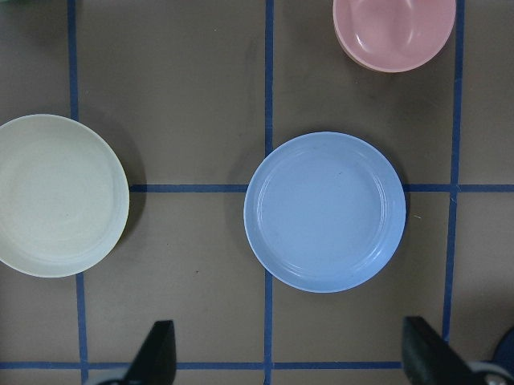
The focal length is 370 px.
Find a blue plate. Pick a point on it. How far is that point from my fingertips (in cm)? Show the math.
Where the fingertips would meet: at (286, 326), depth ≈ 16.0 cm
Blue plate: at (324, 211), depth ≈ 48.4 cm
Forward = object depth - fingertip depth = 48.4 - 16.0 = 32.4 cm
Right of the fingertips ≈ 7.4 cm
Down from the fingertips ≈ -3.3 cm
Straight-line distance = sqrt(forward^2 + right^2 + down^2) = sqrt(32.4^2 + 7.4^2 + (-3.3)^2) = 33.4 cm
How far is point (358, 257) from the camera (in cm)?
48.8
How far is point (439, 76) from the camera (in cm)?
47.8
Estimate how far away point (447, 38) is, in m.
0.474
